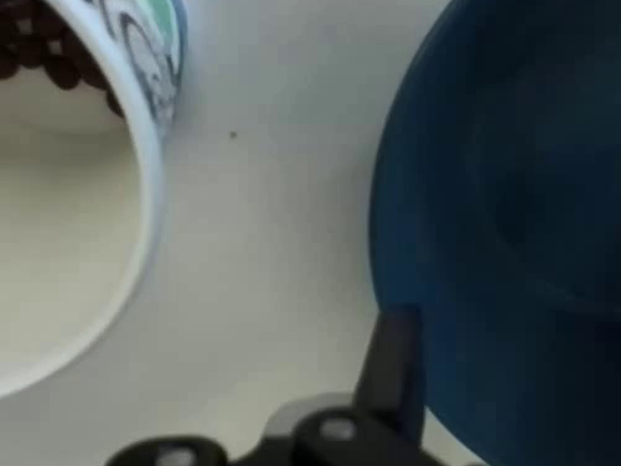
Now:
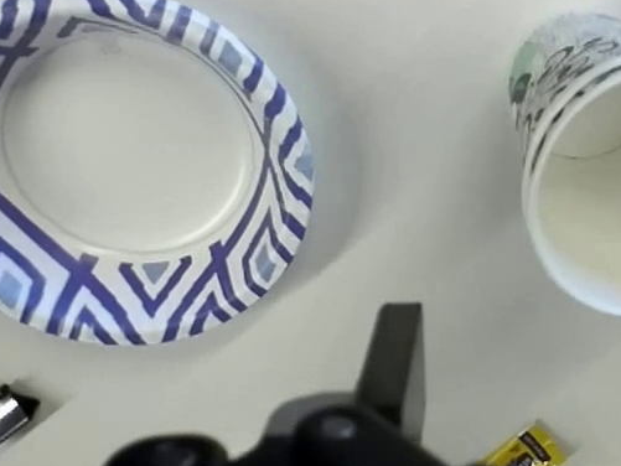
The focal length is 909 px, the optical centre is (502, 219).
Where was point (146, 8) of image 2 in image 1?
out of view
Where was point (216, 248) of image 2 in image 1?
out of view
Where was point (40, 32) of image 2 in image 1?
out of view
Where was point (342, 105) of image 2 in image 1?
out of view
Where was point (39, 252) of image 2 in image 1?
out of view
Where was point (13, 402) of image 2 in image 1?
out of view
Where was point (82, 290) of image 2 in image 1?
out of view
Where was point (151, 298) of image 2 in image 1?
out of view
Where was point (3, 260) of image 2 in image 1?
out of view
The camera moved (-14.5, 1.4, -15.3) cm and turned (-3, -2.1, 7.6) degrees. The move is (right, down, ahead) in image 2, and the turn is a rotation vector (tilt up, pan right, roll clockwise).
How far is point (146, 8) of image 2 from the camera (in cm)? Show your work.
Same point in image 1: out of view, so can't triangulate
Depth ≈ 32.1 cm
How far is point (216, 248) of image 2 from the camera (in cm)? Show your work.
Same point in image 1: out of view, so can't triangulate
Depth ≈ 39.4 cm
